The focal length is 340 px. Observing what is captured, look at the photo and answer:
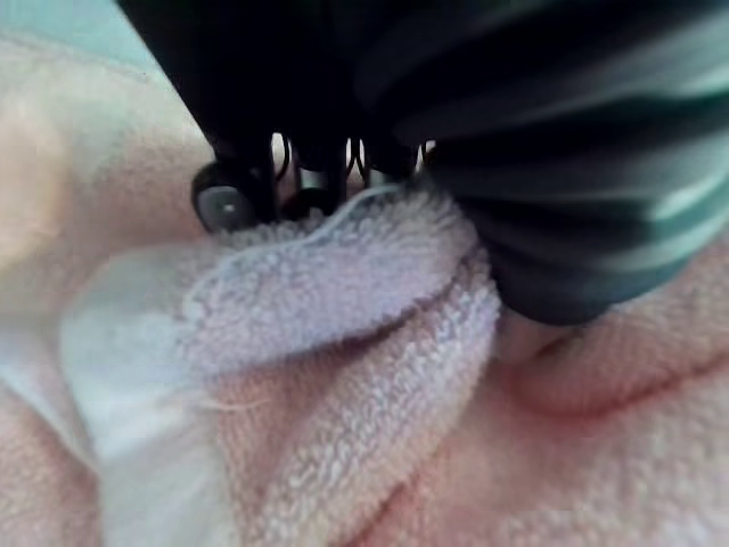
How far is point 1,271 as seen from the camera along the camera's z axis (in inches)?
4.54

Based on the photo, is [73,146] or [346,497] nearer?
[346,497]

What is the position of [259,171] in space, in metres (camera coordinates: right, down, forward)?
(-0.029, -0.029, 0.088)

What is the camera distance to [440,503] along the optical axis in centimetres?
7.5

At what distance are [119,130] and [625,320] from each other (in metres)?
0.195

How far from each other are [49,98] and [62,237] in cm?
8.2

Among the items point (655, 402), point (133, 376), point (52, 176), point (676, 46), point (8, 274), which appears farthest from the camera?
point (52, 176)

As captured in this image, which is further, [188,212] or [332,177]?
[188,212]

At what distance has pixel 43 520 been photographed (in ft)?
0.271

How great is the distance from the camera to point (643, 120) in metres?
0.045

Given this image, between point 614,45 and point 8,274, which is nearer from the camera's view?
point 614,45

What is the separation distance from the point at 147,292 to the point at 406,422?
73 millimetres

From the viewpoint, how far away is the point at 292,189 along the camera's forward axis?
0.327ft

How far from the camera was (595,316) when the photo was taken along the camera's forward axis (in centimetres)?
7.2

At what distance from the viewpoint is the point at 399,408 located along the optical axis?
0.246 feet

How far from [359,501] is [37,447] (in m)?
0.089

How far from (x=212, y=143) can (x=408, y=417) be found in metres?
0.078

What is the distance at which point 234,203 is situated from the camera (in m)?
0.088

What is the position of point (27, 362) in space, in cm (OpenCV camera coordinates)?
(-9.9, 2.3, 9.8)

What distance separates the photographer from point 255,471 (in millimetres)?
80

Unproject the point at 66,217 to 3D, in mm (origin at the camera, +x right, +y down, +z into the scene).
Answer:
(-116, -25, 131)

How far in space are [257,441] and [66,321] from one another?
0.063 m

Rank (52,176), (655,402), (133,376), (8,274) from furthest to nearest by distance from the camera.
(52,176) → (8,274) → (133,376) → (655,402)
